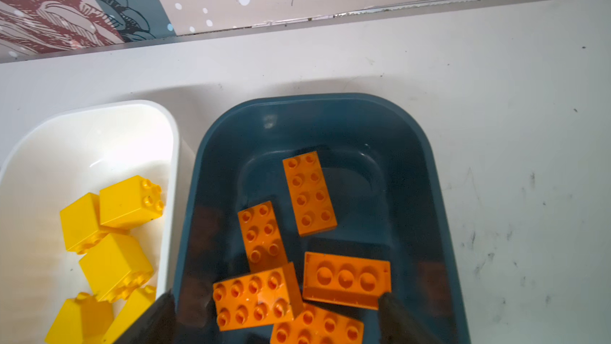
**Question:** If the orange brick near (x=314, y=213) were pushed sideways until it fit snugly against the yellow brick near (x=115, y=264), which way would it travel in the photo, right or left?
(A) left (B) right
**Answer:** A

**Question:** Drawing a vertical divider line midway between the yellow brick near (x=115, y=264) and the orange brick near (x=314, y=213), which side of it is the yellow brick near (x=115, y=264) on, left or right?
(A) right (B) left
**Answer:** B

